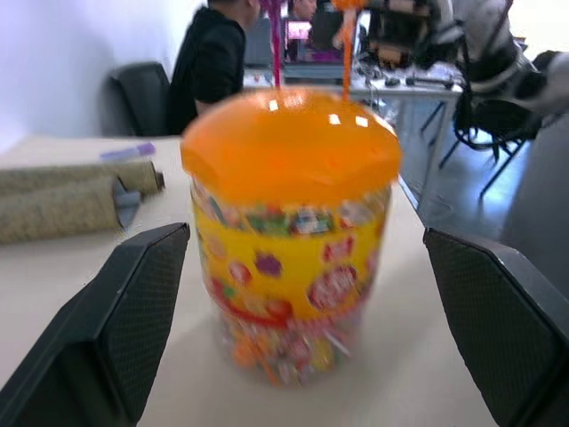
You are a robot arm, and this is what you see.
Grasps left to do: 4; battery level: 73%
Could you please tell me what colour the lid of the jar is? The lid of the jar is orange.
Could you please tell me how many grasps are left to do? 4 grasps
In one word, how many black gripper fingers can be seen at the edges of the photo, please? Two
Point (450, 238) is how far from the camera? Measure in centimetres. 8.7 cm
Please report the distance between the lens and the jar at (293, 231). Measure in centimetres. 17.8 cm
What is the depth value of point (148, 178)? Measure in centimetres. 47.7 cm
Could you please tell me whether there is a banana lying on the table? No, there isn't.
